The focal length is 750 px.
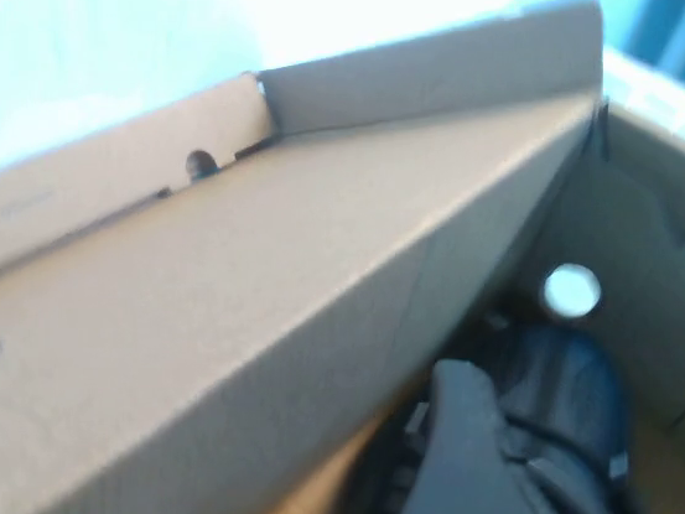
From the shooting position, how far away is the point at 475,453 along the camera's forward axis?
0.08m

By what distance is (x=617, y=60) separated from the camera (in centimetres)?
67.1

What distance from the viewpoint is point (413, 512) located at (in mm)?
68

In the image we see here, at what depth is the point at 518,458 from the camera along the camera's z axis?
8.0cm
